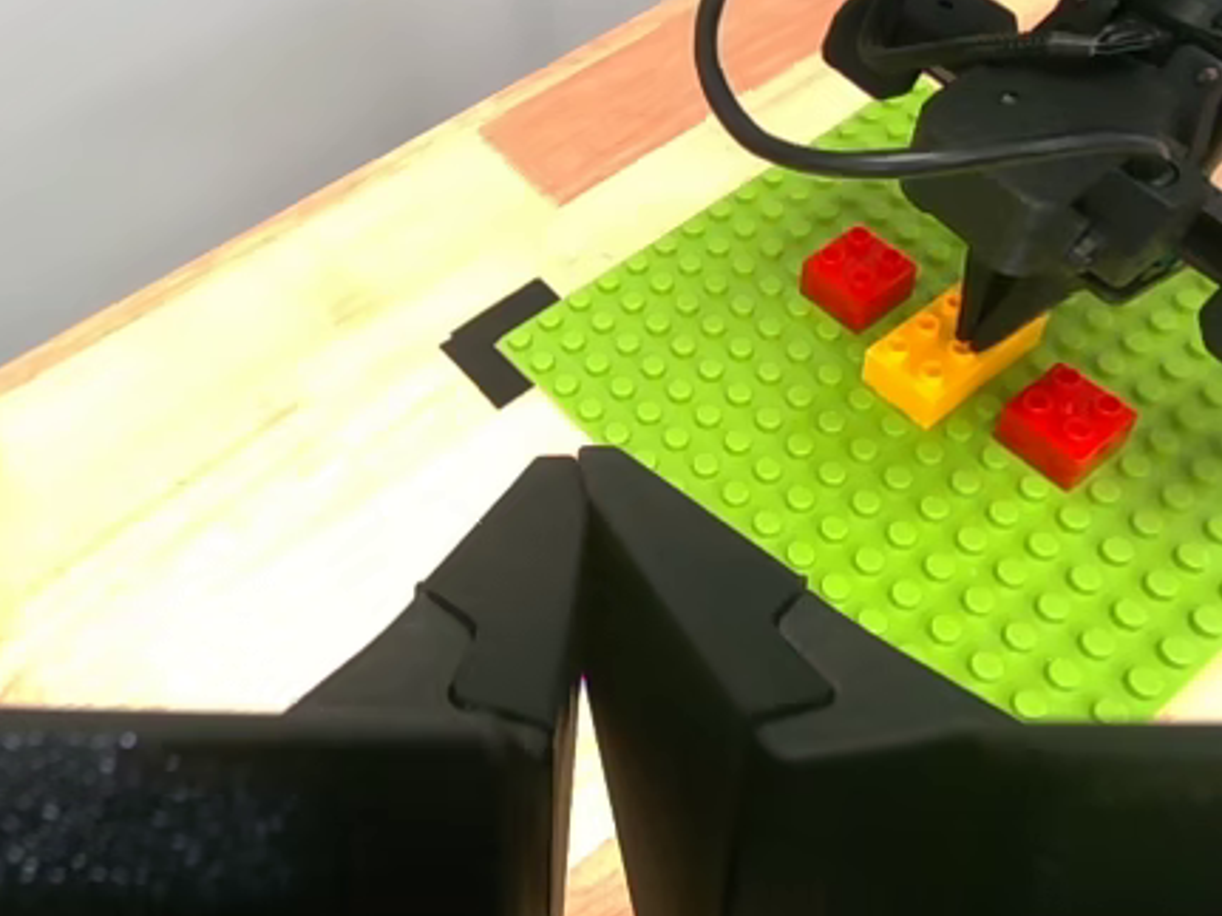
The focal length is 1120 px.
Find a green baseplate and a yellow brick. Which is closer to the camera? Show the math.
Green baseplate: at (1081, 605), depth ≈ 36.2 cm
Yellow brick: at (917, 367), depth ≈ 41.2 cm
Compare the depths: 36.2 < 41.2
Closer to the camera: green baseplate
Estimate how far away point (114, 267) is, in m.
1.15
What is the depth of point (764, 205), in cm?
50.3
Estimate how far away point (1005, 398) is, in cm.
41.8
